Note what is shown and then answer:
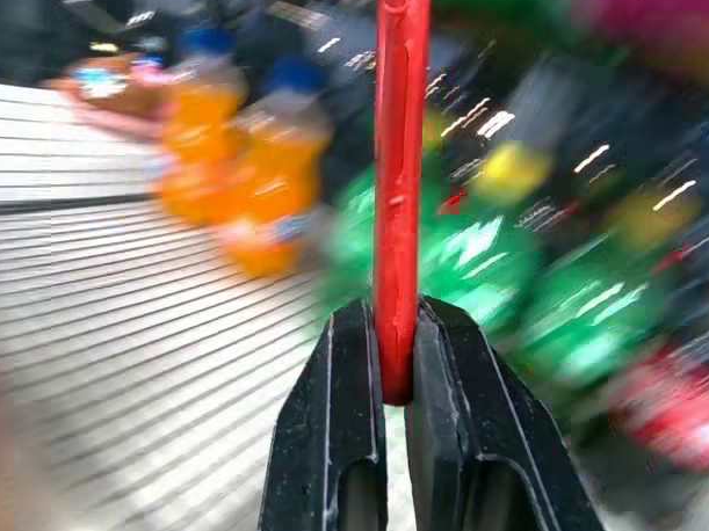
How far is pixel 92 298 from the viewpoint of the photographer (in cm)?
27.3

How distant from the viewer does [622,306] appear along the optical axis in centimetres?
24.2

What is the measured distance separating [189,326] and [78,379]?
7.3cm

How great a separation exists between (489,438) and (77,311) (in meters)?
0.267

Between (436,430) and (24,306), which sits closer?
(436,430)

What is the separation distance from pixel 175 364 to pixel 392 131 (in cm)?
21.4

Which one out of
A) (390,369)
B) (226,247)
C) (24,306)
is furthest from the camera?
(226,247)

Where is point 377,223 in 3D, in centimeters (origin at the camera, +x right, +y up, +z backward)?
(0.4, 0.7, -8.0)

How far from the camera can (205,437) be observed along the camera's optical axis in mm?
214

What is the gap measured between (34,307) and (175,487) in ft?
0.458

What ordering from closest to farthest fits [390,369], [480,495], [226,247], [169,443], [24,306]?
[480,495] → [390,369] → [169,443] → [24,306] → [226,247]

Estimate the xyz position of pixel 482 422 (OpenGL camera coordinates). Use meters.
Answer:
(0.017, -0.021, -0.062)

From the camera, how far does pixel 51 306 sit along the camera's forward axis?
0.836ft

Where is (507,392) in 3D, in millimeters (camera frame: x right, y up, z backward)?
(22, -19, -67)

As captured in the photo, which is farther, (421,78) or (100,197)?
(100,197)

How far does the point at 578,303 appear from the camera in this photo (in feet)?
0.820

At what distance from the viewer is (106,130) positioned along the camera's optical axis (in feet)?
1.696

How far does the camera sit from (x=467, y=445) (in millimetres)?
61

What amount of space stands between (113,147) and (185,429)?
396mm

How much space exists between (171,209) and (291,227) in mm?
127

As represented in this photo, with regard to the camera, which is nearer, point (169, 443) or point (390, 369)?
point (390, 369)

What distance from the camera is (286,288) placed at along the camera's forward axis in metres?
0.357

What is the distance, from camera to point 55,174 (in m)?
0.395
